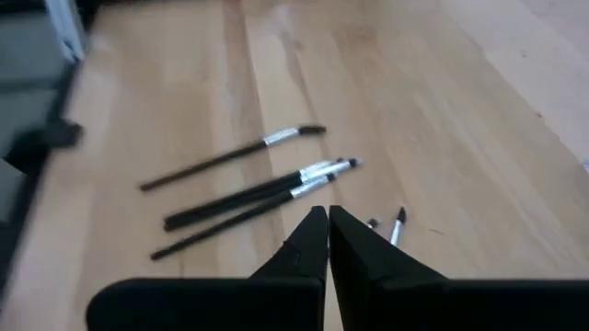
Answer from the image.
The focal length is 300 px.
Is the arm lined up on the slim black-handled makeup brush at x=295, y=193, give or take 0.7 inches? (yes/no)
no
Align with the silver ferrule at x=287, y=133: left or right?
Left, no doubt.
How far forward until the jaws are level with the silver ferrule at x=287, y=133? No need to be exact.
Close to 6 inches.
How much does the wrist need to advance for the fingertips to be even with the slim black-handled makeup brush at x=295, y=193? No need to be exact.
That'd be 4 inches.
